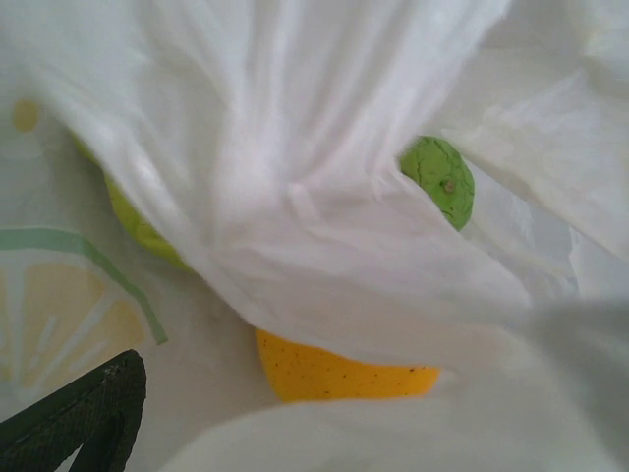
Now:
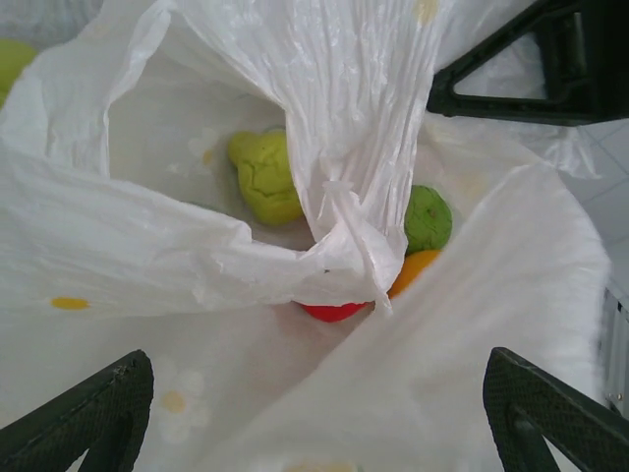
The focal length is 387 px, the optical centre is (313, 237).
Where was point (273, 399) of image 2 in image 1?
out of view
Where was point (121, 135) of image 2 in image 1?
out of view
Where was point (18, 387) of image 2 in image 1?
out of view
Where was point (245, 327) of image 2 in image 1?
hidden
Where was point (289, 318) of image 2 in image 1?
[206, 374]
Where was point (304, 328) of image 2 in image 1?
[232, 390]
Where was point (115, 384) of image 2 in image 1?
on the gripper
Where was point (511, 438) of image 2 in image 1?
on the gripper
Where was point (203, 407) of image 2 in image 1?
out of view
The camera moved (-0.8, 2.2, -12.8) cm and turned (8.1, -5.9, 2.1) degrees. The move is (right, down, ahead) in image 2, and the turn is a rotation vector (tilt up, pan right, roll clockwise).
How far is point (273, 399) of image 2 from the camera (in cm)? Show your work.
Same point in image 1: out of view, so can't triangulate
Depth by eye ~ 24.9 cm
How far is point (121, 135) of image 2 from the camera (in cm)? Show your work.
Same point in image 1: out of view, so can't triangulate
Depth by eye ~ 28.5 cm
